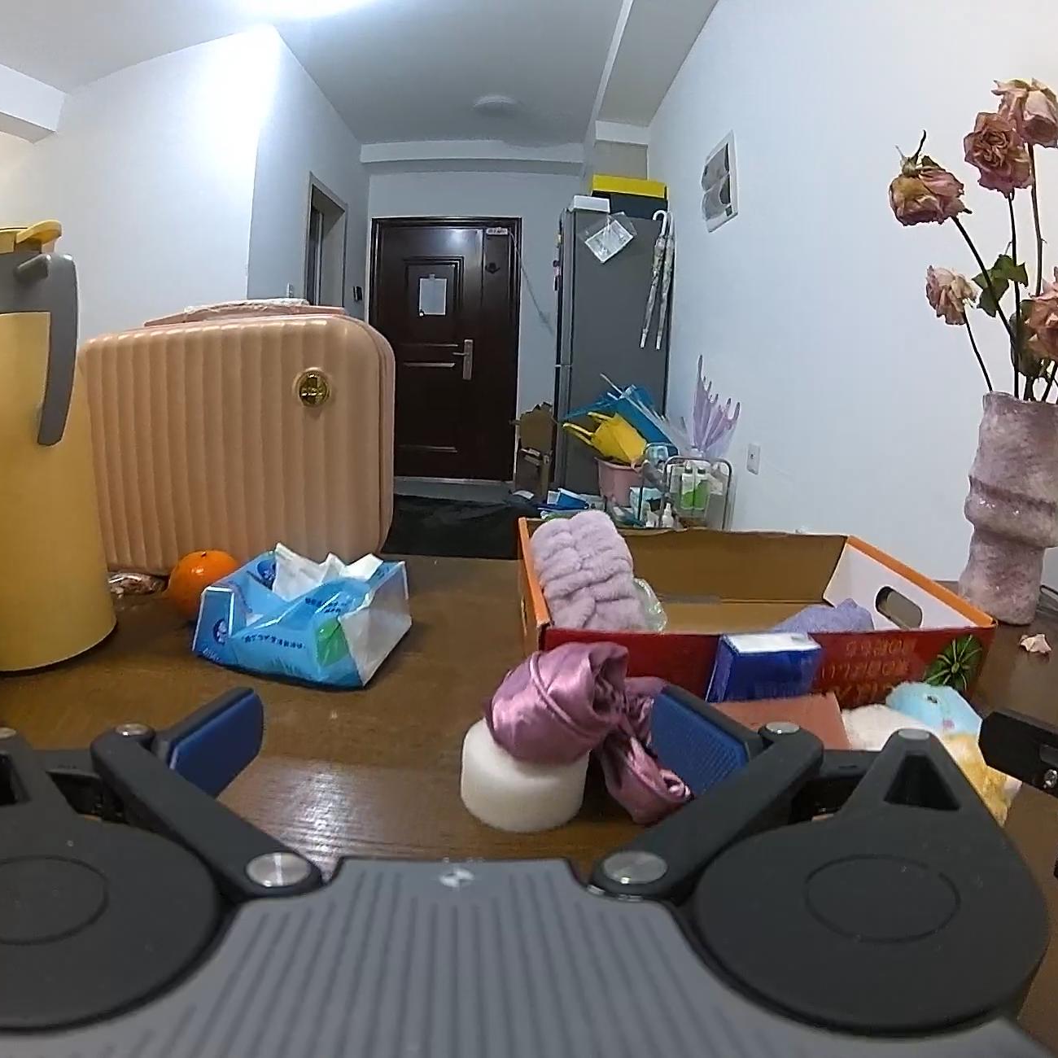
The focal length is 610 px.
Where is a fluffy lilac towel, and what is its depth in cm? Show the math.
Location: (585, 574)
Opposite edges: (541, 589), (633, 565)
Apparent span = √((633 - 541)² + (589 - 565)²) = 95 px
Actual span ≈ 5.5 cm
Distance from the camera = focal length · actual span / apparent span = 610 · 5.5 / 95 = 35.3 cm
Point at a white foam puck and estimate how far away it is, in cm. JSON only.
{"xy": [520, 786], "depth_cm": 25.2}
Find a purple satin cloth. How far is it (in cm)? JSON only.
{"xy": [565, 705], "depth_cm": 24.1}
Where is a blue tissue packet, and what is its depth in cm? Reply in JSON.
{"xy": [764, 664], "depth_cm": 27.3}
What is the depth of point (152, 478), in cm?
49.6
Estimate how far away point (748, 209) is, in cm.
169.8
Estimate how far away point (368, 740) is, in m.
0.326
